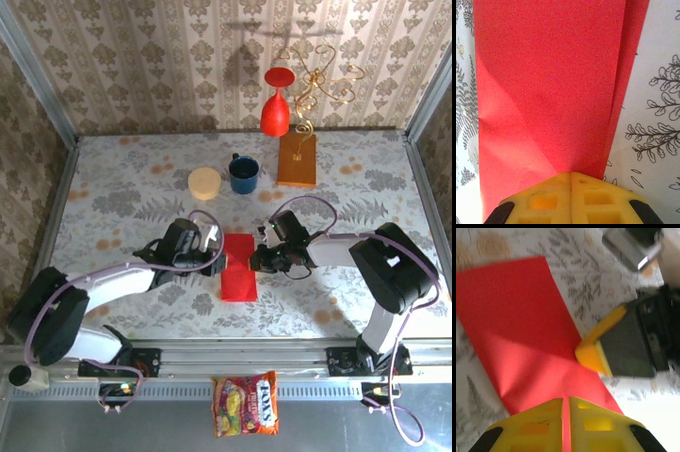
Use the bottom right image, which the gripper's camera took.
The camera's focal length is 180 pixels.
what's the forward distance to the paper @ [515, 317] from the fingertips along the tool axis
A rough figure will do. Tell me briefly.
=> The paper @ [515, 317] is 8 centimeters ahead.
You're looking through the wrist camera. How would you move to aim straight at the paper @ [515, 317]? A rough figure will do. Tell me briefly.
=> 4 centimeters left and 2 centimeters up should do it.
